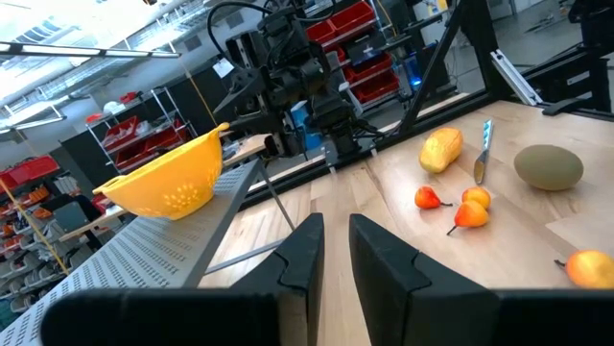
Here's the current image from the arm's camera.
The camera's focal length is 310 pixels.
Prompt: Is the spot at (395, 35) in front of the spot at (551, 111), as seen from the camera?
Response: No.

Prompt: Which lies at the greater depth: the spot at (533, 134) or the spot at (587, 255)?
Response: Looks like the spot at (533, 134).

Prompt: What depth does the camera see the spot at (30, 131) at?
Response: About 446.7 centimeters from the camera.

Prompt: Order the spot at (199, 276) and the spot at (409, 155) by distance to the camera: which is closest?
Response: Should be the spot at (199, 276).

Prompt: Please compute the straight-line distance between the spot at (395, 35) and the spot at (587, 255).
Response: 434.9 centimeters

